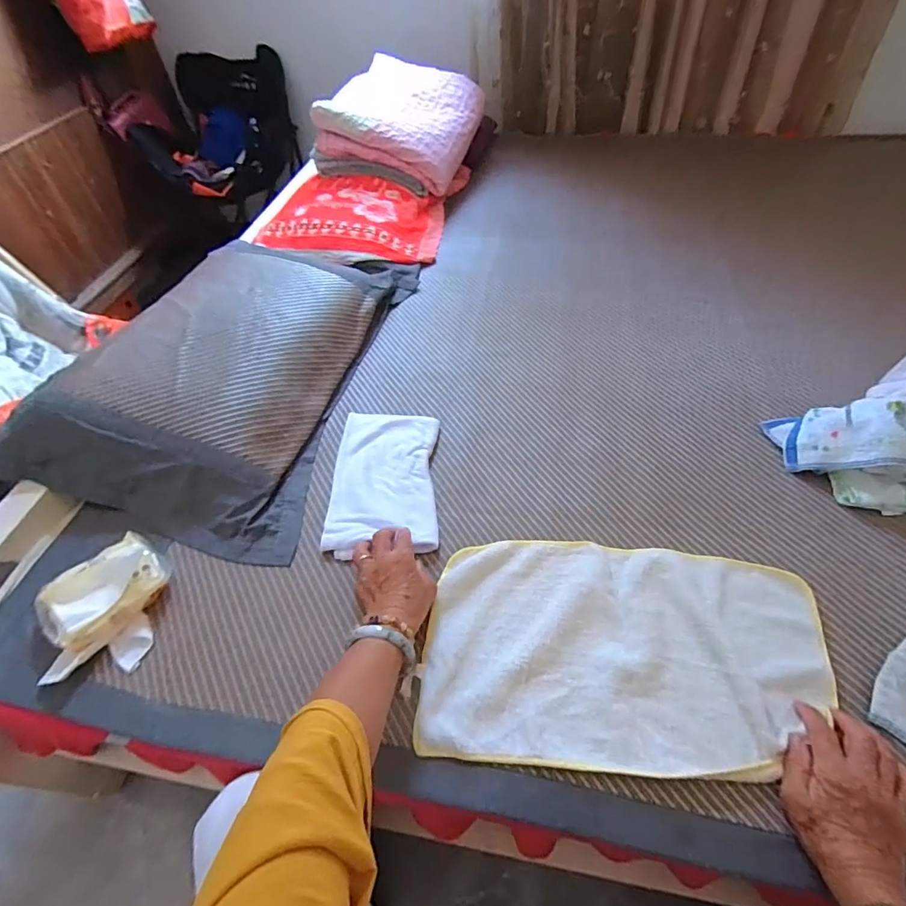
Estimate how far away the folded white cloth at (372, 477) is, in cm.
71.0
